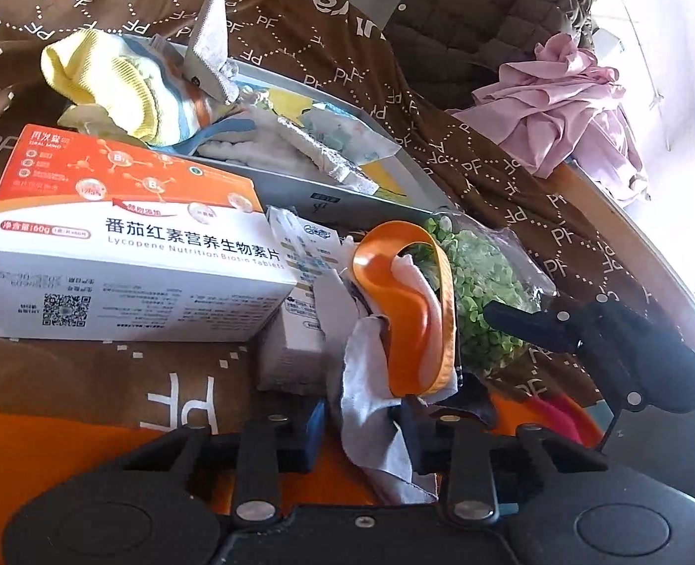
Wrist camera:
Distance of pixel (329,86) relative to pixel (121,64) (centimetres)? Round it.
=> My estimate is 40 centimetres.
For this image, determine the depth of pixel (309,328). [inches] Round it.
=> Its depth is about 7 inches.
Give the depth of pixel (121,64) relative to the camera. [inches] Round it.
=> Looks like 6 inches.
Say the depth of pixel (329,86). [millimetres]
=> 512 millimetres, roughly.
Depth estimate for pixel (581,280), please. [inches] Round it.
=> Pixel (581,280) sits about 16 inches away.
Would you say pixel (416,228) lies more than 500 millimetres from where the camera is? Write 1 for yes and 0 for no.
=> 0
